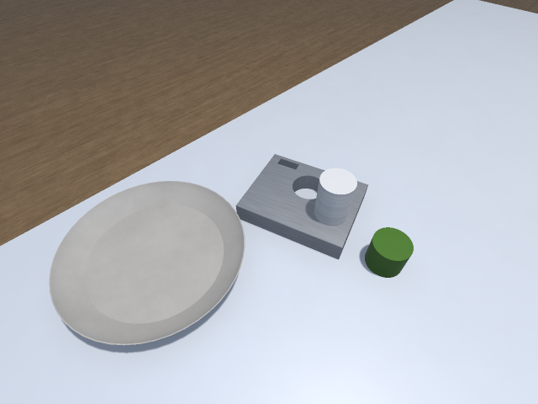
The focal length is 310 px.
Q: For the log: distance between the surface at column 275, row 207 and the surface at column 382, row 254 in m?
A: 0.146 metres
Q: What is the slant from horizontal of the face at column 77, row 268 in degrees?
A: 33 deg
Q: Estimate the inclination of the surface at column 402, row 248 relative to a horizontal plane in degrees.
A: 0 deg
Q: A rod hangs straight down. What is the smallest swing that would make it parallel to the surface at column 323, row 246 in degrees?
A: 0 deg
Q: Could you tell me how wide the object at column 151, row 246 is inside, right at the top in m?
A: 0.222 metres
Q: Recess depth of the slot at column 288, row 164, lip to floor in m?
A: 0.012 metres
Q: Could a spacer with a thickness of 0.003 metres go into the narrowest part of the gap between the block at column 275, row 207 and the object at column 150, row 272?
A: yes
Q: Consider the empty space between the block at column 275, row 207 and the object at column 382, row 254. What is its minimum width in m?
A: 0.028 metres
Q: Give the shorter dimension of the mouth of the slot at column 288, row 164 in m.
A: 0.013 metres
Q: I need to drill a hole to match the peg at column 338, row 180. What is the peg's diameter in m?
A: 0.044 metres
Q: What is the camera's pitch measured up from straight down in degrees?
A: 41 deg
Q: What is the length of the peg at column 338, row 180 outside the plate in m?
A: 0.059 metres
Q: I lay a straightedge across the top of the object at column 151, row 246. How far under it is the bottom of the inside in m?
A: 0.020 metres
